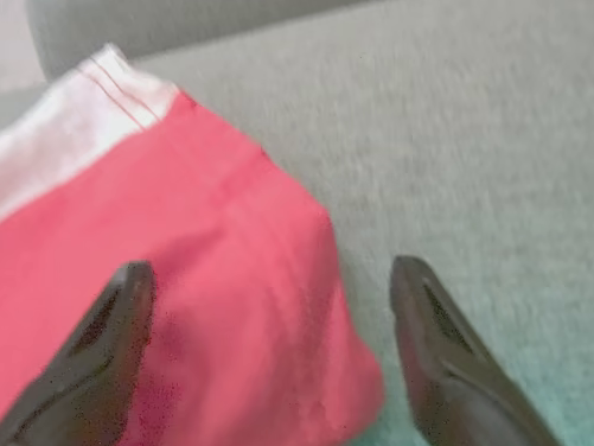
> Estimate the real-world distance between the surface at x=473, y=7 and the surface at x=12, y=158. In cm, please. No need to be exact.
Approximately 14 cm.
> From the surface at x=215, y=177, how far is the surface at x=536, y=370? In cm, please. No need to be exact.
Approximately 8 cm.
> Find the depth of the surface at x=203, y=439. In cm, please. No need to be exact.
Approximately 10 cm.
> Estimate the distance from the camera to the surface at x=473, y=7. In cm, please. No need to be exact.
Approximately 18 cm.
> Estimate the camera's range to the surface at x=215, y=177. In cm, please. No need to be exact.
Approximately 14 cm.
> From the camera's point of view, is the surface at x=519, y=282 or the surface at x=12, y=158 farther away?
The surface at x=12, y=158.
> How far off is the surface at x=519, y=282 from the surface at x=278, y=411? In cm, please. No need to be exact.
Approximately 5 cm.
